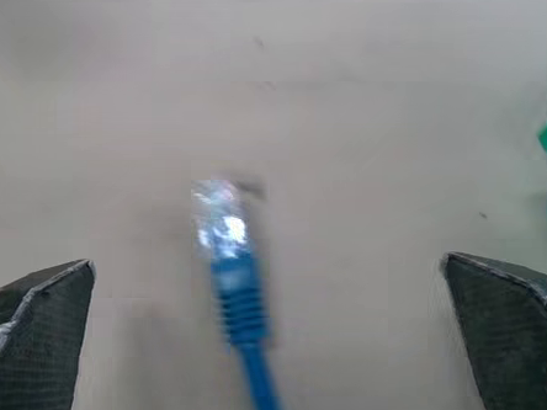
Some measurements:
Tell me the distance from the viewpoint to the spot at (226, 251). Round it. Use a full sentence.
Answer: Seen from the camera, the spot at (226, 251) lies at a depth of 12 centimetres.
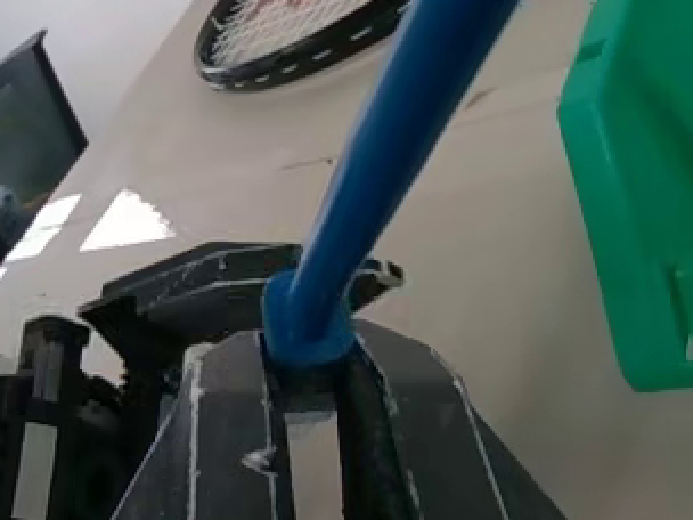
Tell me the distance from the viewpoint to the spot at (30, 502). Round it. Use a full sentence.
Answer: Seen from the camera, the spot at (30, 502) lies at a depth of 17 centimetres.
